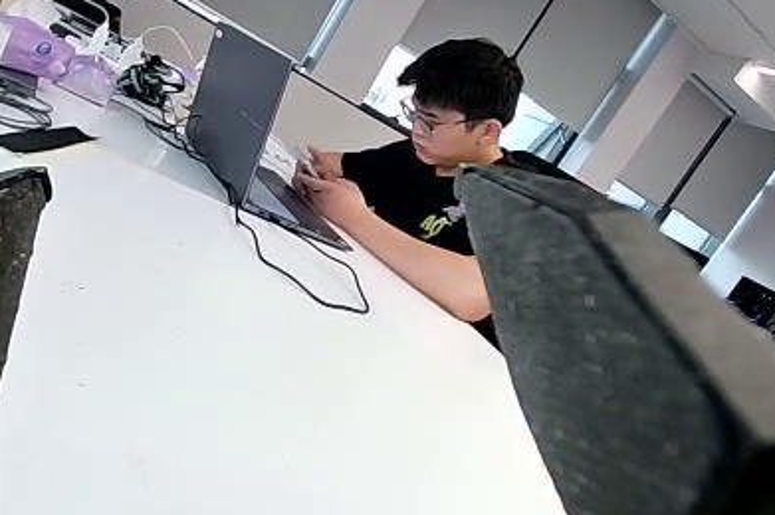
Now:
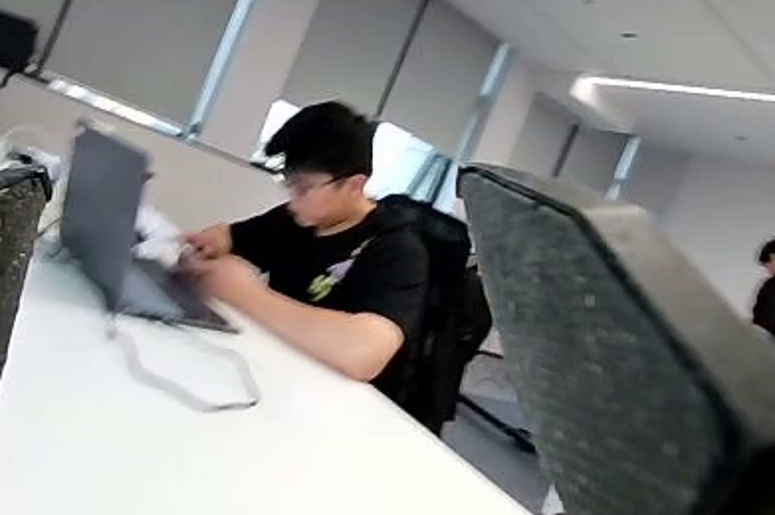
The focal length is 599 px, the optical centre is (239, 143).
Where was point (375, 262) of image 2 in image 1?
hidden
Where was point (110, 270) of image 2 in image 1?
[236, 169]
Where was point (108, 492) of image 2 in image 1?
[241, 345]
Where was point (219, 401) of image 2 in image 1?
[332, 301]
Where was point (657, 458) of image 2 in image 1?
on the gripper
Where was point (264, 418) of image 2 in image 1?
[372, 331]
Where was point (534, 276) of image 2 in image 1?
on the gripper
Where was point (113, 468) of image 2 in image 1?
[245, 328]
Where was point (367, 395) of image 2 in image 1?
[470, 333]
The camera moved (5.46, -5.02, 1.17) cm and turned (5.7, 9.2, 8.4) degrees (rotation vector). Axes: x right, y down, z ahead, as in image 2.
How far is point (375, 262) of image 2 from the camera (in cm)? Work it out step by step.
Same point in image 1: hidden, so can't triangulate
Estimated depth ~ 115.4 cm
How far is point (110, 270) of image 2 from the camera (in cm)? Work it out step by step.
Same point in image 1: (236, 169)
Lens distortion: small
With the camera's turn undone = (236, 169) rotated by (-5.7, -9.2, -8.4) degrees = (147, 237)
Disparity in x = 147 - 110 = 37 px
Pixels from centre = 147 - 239 = -92 px
Depth = (focal length * move right - pixels from centre * move ahead) / disparity = (599 * 5.46 - (-92) * 1.17) / 37 = (3270.54 - (-107.64)) / 37 = 3378.18 / 37 = 91.3 cm
